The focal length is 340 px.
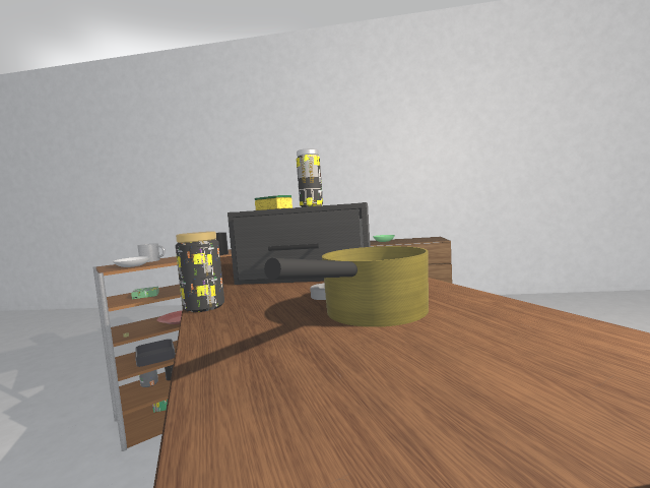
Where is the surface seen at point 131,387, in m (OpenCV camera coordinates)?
(-0.857, 0.637, 1.490)

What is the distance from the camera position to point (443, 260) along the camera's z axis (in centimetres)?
195.6

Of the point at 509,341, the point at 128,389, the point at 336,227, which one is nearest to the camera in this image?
the point at 509,341

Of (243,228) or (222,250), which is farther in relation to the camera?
(222,250)

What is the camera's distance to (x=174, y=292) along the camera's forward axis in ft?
4.817

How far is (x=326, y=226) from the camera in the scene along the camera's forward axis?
78.4cm

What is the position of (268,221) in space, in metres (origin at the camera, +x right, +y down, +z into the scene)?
(-0.134, -0.055, 0.803)

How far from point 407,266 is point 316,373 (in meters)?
0.203

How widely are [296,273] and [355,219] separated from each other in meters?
0.441

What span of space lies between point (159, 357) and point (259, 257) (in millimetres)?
912

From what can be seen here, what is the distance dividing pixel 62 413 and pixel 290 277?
190.5cm

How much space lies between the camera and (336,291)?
1.644 feet

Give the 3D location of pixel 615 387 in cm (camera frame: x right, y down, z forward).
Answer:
(25.0, 12.4, 28.9)

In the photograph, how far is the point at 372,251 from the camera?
2.066 feet

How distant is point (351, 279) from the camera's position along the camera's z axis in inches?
18.85

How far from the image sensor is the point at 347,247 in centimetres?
78.2

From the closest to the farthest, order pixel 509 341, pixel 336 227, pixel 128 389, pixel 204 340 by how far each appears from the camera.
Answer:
pixel 509 341
pixel 204 340
pixel 336 227
pixel 128 389

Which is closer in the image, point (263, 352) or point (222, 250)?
point (263, 352)

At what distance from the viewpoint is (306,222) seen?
0.790 meters

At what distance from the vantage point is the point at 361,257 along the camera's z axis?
24.81 inches

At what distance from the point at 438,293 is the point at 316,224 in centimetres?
31.2

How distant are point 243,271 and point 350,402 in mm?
579
